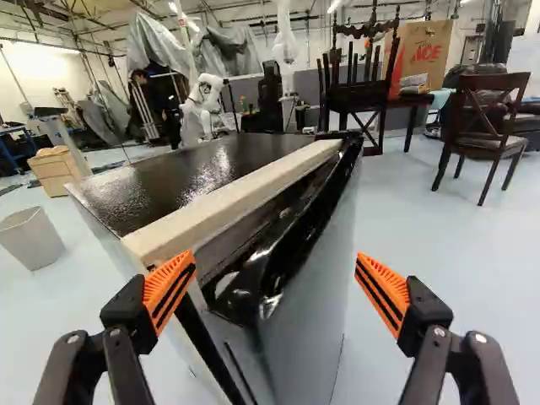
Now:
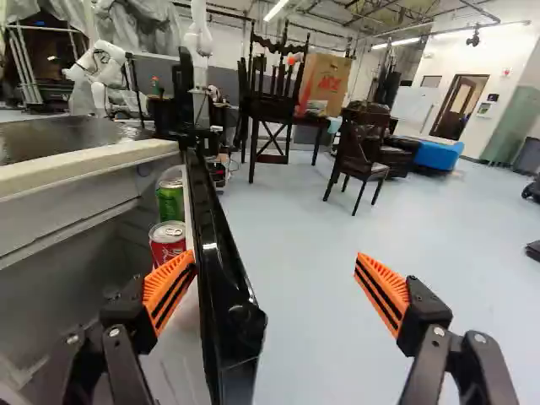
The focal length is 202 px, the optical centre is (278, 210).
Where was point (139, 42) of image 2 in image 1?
[225, 69]
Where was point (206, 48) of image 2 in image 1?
[293, 54]
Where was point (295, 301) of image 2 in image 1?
hidden
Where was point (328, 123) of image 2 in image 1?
[431, 99]
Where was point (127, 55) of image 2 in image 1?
[225, 81]
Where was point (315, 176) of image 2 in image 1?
[412, 164]
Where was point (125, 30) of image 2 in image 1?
[213, 61]
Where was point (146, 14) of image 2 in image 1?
[227, 42]
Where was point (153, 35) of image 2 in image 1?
[235, 59]
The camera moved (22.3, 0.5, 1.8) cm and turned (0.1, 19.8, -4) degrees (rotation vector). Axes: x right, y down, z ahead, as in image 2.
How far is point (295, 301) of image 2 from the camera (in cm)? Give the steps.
In image 1: hidden, so can't triangulate
Estimated depth ≈ 104.8 cm
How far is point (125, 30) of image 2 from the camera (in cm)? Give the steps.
In image 1: (213, 61)
Lens distortion: too large to triangulate
Estimated depth ≈ 264.2 cm
